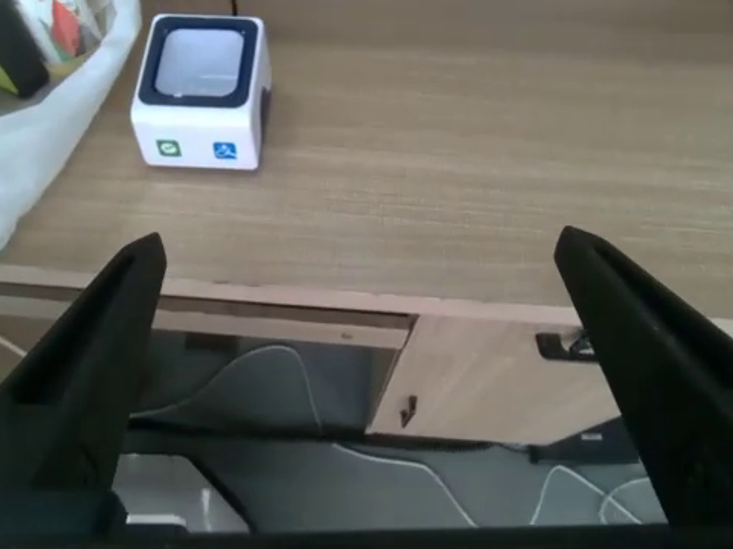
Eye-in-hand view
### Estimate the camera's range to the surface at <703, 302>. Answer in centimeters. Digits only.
37.8

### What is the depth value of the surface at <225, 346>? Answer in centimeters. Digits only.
97.7

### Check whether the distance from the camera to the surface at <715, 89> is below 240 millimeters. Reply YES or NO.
NO.

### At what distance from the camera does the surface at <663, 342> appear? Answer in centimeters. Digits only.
9.0

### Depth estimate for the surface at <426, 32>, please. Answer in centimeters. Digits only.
47.9

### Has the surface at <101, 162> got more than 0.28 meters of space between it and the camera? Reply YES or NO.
YES.

